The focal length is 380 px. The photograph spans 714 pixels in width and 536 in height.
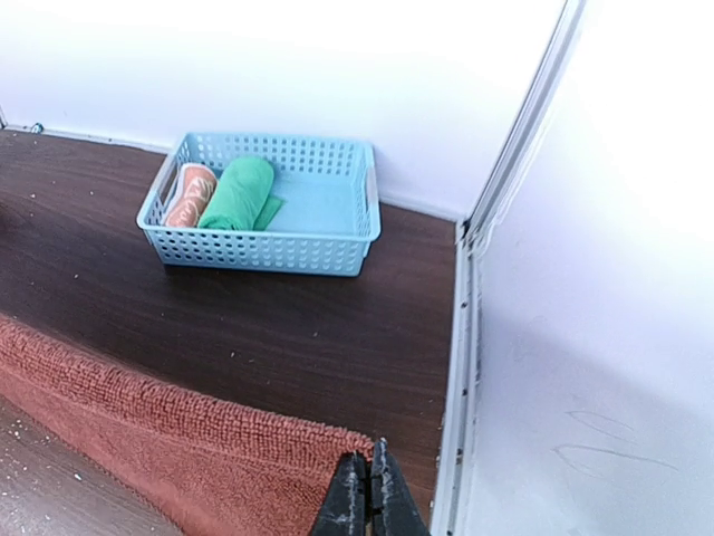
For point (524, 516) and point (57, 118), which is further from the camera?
point (57, 118)

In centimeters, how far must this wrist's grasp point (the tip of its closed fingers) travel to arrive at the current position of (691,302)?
19.4

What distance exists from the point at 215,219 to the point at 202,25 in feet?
1.006

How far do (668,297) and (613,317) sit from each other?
60mm

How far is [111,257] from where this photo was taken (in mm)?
451

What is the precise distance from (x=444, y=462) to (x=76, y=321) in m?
0.475

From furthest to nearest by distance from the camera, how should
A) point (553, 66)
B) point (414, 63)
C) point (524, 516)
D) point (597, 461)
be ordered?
point (414, 63), point (553, 66), point (524, 516), point (597, 461)

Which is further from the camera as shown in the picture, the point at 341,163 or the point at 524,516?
the point at 341,163

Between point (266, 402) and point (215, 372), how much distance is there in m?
0.066

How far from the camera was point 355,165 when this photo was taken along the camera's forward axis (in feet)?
1.895

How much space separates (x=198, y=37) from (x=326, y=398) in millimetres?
532

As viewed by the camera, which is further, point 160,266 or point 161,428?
point 160,266

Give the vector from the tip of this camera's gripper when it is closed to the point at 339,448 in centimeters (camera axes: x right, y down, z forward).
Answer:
(-0.7, -0.8, -0.3)

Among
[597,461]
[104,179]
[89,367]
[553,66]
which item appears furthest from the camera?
[104,179]

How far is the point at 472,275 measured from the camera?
57.1cm

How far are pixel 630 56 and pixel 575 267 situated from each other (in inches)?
7.83

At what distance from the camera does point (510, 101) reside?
0.459 m

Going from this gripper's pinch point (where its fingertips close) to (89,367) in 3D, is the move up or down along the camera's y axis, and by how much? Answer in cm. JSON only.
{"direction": "up", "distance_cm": 2.5}

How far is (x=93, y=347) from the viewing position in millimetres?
368

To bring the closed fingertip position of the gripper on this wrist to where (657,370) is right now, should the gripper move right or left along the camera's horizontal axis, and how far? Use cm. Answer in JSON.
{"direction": "right", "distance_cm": 17.2}

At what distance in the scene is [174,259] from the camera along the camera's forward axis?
44.8cm

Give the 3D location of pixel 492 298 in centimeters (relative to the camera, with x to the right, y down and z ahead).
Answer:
(17.9, 4.5, 49.9)

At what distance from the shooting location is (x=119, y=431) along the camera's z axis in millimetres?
92

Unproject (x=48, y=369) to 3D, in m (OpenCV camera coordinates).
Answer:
(-0.097, 0.032, 0.085)

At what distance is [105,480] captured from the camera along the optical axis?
28.2 cm

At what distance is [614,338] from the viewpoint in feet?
0.731

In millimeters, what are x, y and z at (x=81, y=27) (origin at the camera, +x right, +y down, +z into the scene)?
(-496, -422, 446)
